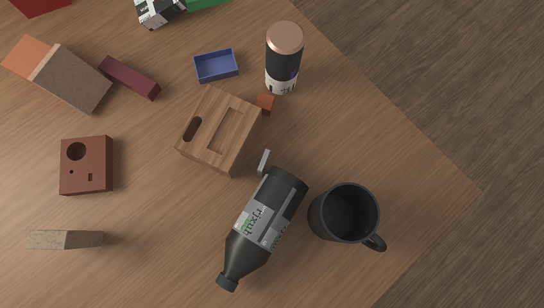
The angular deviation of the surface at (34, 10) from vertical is 0°.
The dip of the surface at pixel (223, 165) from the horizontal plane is 1°.
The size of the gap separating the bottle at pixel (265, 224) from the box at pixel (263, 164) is 4 mm.
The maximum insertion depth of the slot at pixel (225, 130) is 6 mm.
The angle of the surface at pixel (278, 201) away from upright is 82°.
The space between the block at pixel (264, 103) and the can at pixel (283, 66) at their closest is 14 mm.
